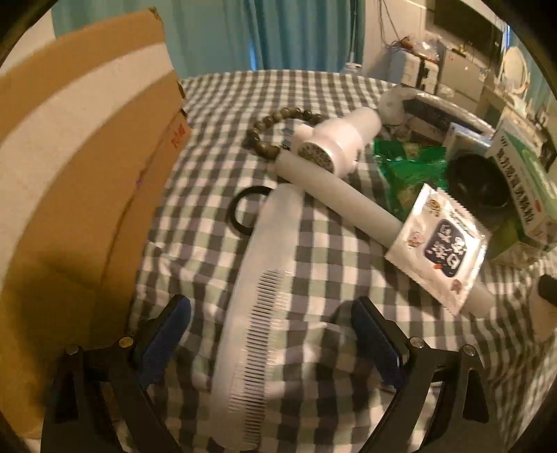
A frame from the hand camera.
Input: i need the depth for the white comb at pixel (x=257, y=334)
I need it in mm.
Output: 96
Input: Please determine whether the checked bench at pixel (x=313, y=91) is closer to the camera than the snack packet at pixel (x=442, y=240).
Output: no
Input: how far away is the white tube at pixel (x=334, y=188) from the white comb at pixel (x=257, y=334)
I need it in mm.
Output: 96
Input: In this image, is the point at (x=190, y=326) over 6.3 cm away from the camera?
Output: yes
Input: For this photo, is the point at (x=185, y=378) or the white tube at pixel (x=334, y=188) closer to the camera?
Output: point at (x=185, y=378)
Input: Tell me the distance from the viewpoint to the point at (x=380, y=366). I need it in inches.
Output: 2.7
